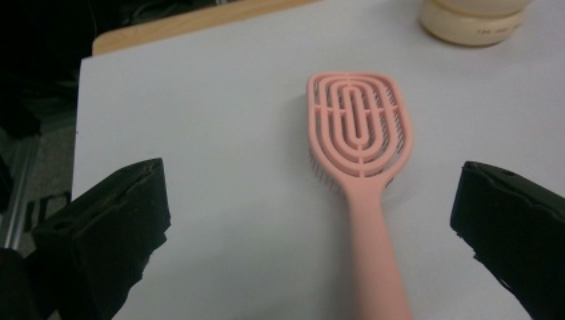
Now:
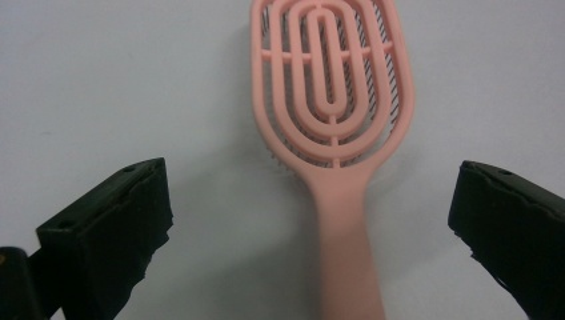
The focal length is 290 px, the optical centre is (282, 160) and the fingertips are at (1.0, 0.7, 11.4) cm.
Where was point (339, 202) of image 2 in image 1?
[365, 200]
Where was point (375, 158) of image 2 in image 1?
[388, 172]
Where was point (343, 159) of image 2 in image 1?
[366, 172]
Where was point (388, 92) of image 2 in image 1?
[395, 134]
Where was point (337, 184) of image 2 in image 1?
[363, 188]
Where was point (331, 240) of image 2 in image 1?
[359, 230]
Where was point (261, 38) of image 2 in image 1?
[314, 98]
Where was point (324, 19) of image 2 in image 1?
[353, 92]
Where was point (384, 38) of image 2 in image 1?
[392, 104]
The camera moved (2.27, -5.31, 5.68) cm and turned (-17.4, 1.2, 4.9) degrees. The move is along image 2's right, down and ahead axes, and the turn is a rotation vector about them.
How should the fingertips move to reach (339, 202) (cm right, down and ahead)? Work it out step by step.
Match in image 1: (365, 200)
Lens distortion: small
With the camera's turn undone = (365, 200) rotated by (17.4, -1.2, -4.9) degrees = (358, 104)
Shift in y = 104 - 202 = -98 px
Pixels from centre = 104 - 160 = -56 px
Depth = (focal length * move down - pixels from centre * move ahead) / shift = (290 * (-5.31) - (-56) * 5.68) / (-98) = (-1539.9 - (-318.08)) / (-98) = -1221.82 / (-98) = 12.5 cm
Right of the camera = (x - centre x) * depth / focal length = (339 - 282) * 12.5 / 290 = 2.5 cm
Down from the camera = (y - centre y) * depth / focal length = (202 - 160) * 12.5 / 290 = 1.8 cm
Offset = (right, down, depth) - fingertips = (2.5, 1.8, 12.5) - (1.0, 0.7, 11.4) = (1.5, 1.1, 1.1) cm
Between the fingers? maybe
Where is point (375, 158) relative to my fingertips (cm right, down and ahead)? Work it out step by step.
Match in image 1: (388, 172)
Lens distortion: small
With the camera's turn undone = (388, 172) rotated by (17.4, -1.2, -4.9) degrees = (382, 73)
Shift in y = 73 - 158 = -85 px
Pixels from centre = 73 - 160 = -87 px
Depth = (focal length * move down - pixels from centre * move ahead) / shift = (290 * (-5.31) - (-87) * 5.68) / (-85) = (-1539.9 - (-494.16)) / (-85) = -1045.74 / (-85) = 12.3 cm
Right of the camera = (x - centre x) * depth / focal length = (375 - 282) * 12.3 / 290 = 3.9 cm
Down from the camera = (y - centre y) * depth / focal length = (158 - 160) * 12.3 / 290 = -0.1 cm
Offset = (right, down, depth) - fingertips = (3.9, -0.1, 12.3) - (1.0, 0.7, 11.4) = (2.9, -0.8, 0.9) cm
Between the fingers? maybe
